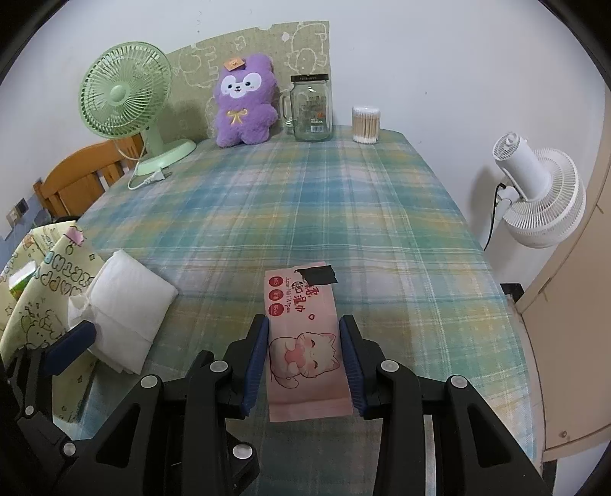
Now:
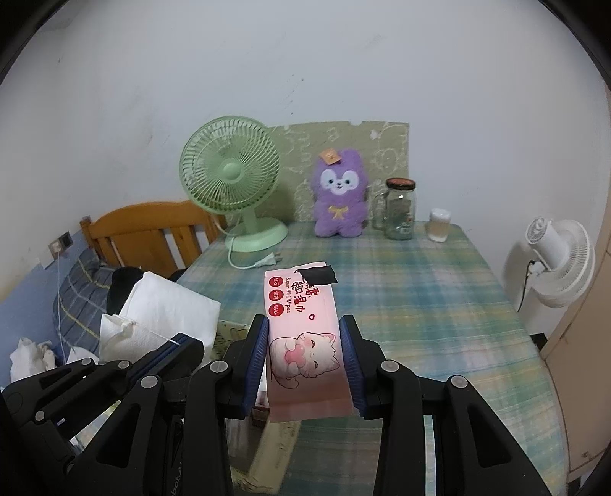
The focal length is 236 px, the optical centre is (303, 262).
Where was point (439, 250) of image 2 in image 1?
[362, 150]
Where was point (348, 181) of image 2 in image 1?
[248, 83]
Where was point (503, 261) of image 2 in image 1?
[467, 187]
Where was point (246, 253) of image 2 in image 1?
[146, 175]
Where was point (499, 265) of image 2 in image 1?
[462, 194]
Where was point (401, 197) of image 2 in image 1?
[311, 91]
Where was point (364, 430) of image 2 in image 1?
[153, 366]
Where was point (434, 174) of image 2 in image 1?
[364, 74]
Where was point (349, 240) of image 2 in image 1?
[251, 147]
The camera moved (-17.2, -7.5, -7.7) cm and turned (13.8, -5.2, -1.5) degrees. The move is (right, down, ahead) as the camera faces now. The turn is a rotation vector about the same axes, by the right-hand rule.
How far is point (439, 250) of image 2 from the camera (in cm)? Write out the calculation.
In image 1: (362, 150)
Lens distortion: too large to triangulate
Depth by eye: about 48.2 cm
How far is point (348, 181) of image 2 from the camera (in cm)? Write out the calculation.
In image 1: (248, 83)
Lens distortion: too large to triangulate
Depth by eye: about 52.9 cm
